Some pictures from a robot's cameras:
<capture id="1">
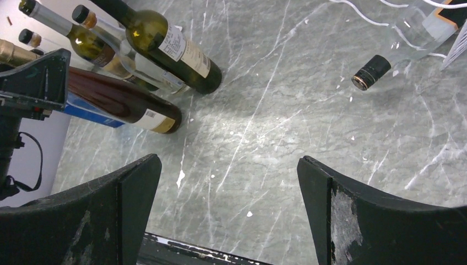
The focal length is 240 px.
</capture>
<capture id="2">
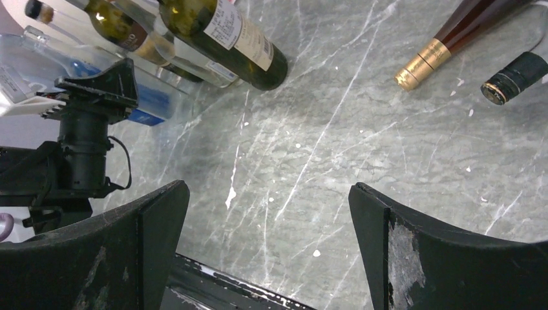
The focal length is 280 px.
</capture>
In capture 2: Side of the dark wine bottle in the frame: right.
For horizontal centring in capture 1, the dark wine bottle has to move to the right.
